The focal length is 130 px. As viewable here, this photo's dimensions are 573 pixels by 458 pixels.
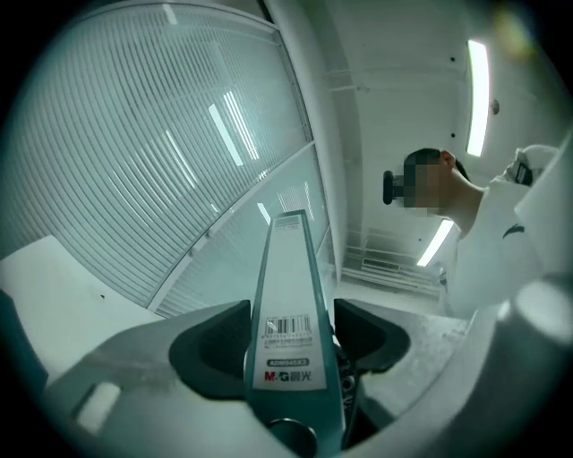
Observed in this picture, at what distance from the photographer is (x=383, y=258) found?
2.718m

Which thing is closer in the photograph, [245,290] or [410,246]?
[245,290]

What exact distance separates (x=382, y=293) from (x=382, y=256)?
0.868m

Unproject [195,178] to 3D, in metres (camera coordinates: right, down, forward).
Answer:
(-0.344, -0.195, 0.421)

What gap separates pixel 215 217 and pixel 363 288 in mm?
3339

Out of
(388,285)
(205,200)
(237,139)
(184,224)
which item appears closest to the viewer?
(184,224)

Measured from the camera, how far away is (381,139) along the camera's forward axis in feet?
4.519

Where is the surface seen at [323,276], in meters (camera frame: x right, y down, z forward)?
(0.524, 0.694, 1.969)

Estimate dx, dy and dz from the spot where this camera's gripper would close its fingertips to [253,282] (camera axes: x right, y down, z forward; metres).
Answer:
(-0.218, 0.249, 0.652)

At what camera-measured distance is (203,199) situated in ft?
1.527

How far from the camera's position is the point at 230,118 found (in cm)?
46.8

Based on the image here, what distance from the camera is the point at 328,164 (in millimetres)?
1385

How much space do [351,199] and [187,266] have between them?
247.6cm

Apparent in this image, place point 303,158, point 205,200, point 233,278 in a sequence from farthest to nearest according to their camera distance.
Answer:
point 303,158 > point 233,278 > point 205,200

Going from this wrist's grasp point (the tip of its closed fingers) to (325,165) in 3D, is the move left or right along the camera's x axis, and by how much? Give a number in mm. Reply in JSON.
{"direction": "right", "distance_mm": 373}

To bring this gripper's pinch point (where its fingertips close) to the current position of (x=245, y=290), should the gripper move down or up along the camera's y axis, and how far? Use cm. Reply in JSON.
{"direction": "down", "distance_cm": 28.2}

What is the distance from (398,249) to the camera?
235.4 cm

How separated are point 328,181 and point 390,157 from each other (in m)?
1.068

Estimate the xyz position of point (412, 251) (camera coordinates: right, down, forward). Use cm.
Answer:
(252.7, 42.0, 220.1)

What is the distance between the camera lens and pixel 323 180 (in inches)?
53.27

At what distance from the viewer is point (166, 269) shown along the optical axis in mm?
375

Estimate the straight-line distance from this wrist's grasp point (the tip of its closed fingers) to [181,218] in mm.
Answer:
498

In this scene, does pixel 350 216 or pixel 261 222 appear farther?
pixel 350 216

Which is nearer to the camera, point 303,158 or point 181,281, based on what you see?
point 181,281

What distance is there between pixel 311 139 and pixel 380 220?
6.470 feet

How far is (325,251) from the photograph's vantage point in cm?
180.7

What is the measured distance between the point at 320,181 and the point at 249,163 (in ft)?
2.949
